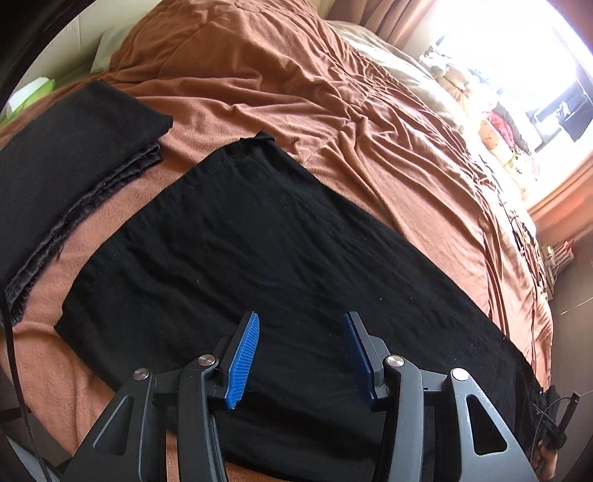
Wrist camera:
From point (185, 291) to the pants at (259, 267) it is 6 centimeters.
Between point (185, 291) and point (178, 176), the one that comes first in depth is point (185, 291).
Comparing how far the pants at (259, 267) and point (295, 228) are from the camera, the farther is point (295, 228).
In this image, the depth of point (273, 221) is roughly 18 centimeters.
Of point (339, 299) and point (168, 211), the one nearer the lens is point (168, 211).
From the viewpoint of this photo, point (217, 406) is 6 centimeters away.
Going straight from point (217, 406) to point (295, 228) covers 16 centimeters.
